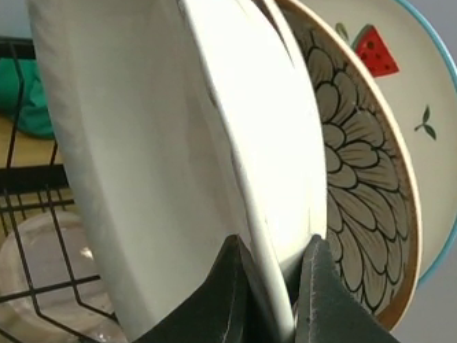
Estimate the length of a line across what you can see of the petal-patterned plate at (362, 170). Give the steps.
Actual span ≈ 13.3 cm
Edges: (324, 22), (399, 319)
Span in the image = √((399 − 324)² + (319 − 22)²) = 306 px
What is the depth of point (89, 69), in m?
0.217
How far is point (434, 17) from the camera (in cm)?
58.5
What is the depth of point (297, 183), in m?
0.132
